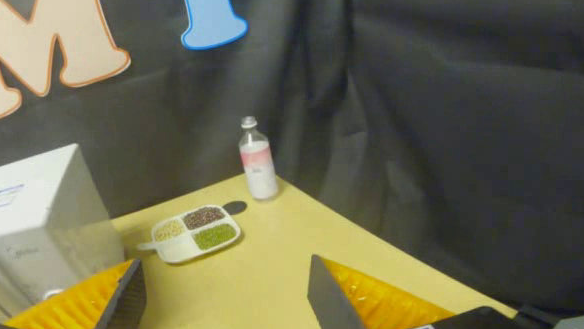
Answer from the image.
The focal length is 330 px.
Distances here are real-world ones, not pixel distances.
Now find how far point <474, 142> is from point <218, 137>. It comes to 63.6 cm.
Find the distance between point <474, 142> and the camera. It's 71.2 cm away.
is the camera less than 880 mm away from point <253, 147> Yes.
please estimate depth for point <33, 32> Close to 41.5 cm.
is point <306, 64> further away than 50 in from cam No.
